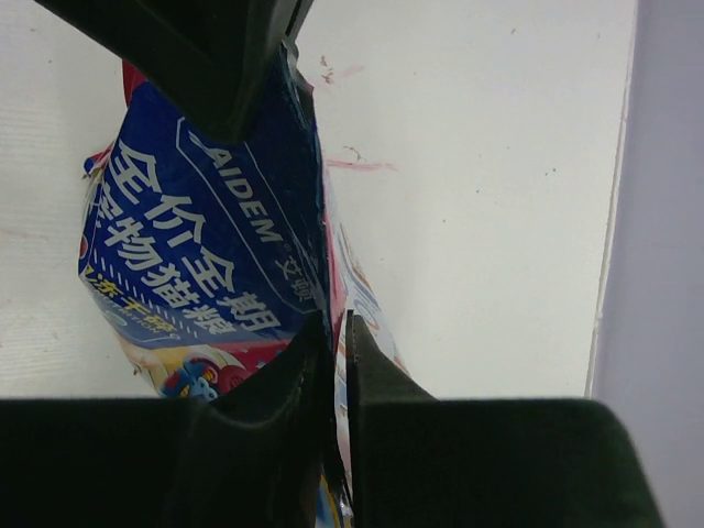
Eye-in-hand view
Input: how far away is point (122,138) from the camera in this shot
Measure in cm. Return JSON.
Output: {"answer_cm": 13.4}
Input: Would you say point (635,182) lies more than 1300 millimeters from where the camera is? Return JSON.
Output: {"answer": false}
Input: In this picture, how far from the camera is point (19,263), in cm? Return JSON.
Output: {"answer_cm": 32.9}
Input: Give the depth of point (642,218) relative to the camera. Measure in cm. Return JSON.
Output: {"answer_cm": 57.2}
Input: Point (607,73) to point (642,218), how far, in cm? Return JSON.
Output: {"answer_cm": 19.7}
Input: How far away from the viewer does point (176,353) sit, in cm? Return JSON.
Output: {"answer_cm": 21.7}
